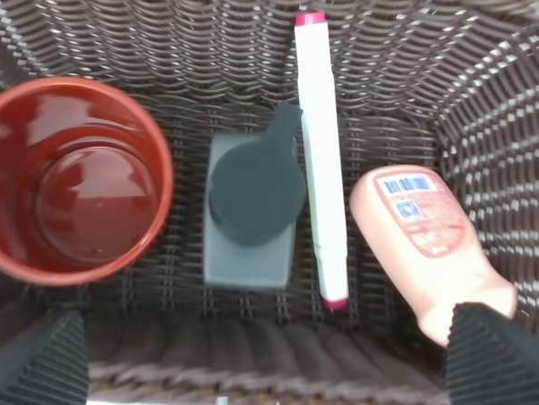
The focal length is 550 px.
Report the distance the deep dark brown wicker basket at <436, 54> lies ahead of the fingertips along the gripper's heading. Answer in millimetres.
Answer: 179 millimetres in the pointing direction.
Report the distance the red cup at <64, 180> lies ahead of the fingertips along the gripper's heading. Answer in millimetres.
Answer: 177 millimetres in the pointing direction.
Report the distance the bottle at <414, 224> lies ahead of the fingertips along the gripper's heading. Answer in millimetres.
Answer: 123 millimetres in the pointing direction.
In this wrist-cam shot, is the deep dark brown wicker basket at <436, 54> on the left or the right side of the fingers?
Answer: The answer is right.
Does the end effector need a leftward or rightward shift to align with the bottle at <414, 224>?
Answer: That's right.
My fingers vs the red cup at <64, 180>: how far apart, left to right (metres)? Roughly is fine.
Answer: I'd say 0.10 metres to the left.
